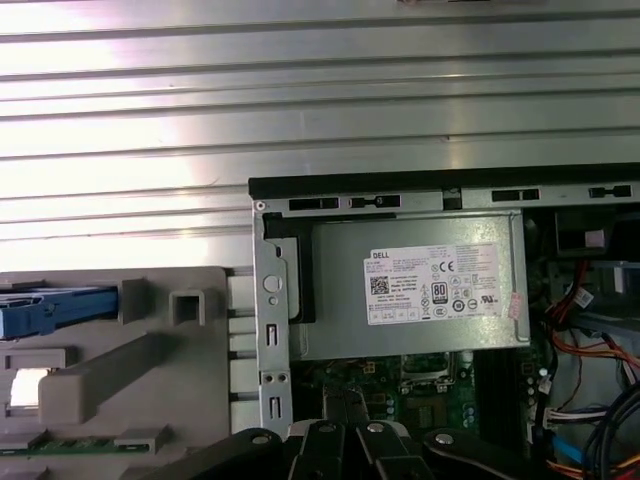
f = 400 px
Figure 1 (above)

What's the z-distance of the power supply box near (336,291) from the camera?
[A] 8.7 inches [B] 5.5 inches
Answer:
[A] 8.7 inches
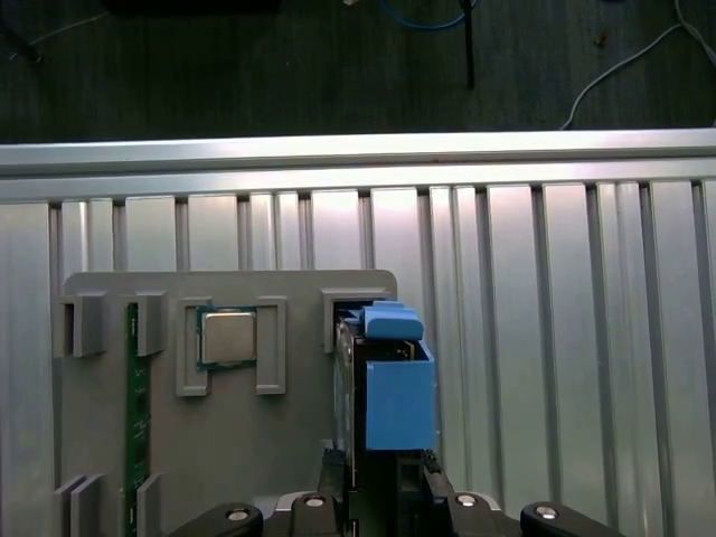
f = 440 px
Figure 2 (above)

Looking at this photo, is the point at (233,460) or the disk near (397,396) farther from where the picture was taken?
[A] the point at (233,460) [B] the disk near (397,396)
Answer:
[A] the point at (233,460)
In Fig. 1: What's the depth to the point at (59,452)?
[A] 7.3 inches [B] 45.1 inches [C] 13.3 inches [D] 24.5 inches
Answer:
[C] 13.3 inches
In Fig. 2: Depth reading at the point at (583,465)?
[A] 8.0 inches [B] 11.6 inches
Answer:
[B] 11.6 inches
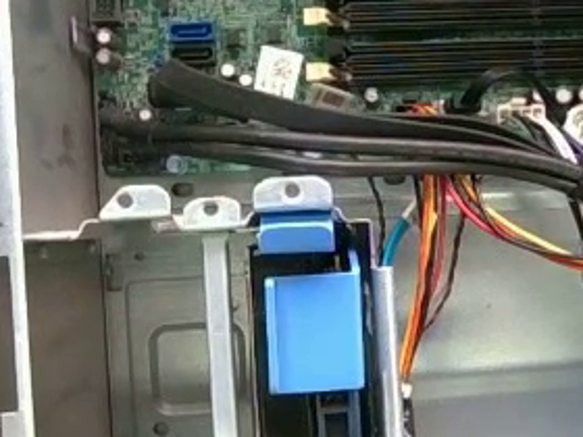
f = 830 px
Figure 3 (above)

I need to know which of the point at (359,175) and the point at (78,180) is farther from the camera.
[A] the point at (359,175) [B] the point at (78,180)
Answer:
[B] the point at (78,180)
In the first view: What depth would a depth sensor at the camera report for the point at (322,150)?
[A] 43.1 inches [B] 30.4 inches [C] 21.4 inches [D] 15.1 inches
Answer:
[D] 15.1 inches
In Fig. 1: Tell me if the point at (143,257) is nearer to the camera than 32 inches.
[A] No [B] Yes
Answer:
[B] Yes
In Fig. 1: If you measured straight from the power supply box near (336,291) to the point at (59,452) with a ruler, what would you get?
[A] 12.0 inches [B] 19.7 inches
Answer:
[A] 12.0 inches
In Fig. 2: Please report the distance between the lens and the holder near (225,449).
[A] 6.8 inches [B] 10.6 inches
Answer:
[B] 10.6 inches
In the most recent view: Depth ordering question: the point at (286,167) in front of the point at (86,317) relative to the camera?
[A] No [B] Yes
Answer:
[B] Yes
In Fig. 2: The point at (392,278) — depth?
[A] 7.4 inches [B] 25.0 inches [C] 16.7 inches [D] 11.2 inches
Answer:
[D] 11.2 inches
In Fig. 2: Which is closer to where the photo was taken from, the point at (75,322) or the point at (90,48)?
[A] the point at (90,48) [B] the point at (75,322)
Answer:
[B] the point at (75,322)
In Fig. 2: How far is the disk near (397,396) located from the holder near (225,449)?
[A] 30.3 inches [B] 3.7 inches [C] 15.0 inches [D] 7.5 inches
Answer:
[D] 7.5 inches
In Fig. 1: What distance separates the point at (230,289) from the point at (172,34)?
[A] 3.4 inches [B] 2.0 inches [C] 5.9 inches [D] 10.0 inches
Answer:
[D] 10.0 inches
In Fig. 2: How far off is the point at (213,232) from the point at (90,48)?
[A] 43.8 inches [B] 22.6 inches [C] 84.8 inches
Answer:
[A] 43.8 inches
